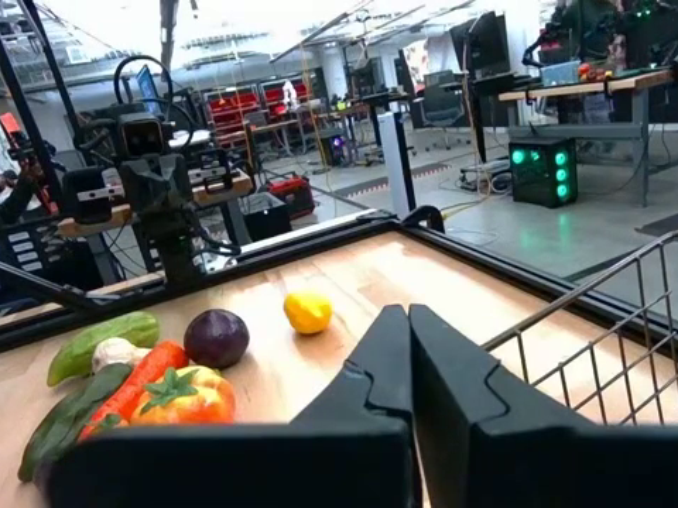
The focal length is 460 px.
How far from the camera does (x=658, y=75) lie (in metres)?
2.786

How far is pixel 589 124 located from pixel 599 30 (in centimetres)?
69.9

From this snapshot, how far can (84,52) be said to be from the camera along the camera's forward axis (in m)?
4.600

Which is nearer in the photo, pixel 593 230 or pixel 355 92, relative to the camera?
pixel 593 230

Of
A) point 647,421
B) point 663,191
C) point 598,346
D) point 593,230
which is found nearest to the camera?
point 647,421

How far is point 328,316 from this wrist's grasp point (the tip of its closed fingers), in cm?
41.0

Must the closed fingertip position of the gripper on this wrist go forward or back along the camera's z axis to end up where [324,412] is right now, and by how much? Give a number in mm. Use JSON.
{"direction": "back", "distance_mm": 48}

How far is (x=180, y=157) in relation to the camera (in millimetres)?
559

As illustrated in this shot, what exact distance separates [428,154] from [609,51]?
8.642 ft

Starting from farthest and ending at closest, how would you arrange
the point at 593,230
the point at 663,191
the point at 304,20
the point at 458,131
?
the point at 458,131 → the point at 304,20 → the point at 663,191 → the point at 593,230

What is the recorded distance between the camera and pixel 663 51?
311.0 cm

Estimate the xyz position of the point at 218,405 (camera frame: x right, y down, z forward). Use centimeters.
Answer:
(-9.2, 11.6, 35.1)

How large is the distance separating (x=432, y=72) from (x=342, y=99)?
3.607ft

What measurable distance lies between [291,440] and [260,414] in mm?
391

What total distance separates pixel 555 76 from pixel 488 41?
2.798ft

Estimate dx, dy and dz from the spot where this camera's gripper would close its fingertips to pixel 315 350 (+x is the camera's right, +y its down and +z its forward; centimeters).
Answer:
(-3.8, 8.3, 37.4)

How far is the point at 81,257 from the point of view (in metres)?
2.050

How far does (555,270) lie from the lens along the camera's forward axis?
8.837 feet

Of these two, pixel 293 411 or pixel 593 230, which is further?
pixel 593 230

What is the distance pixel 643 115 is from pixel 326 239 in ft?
11.181

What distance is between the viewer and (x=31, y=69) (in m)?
3.389

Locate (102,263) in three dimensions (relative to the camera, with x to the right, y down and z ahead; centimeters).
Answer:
(-103.3, 4.0, 202.9)

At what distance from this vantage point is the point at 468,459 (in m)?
0.062

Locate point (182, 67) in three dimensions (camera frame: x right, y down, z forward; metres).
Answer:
(-1.673, -2.009, 4.958)

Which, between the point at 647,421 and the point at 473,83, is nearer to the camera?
the point at 647,421

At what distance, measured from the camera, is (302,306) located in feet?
1.673

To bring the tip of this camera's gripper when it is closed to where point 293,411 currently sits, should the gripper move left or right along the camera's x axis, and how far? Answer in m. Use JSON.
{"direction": "left", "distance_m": 0.053}
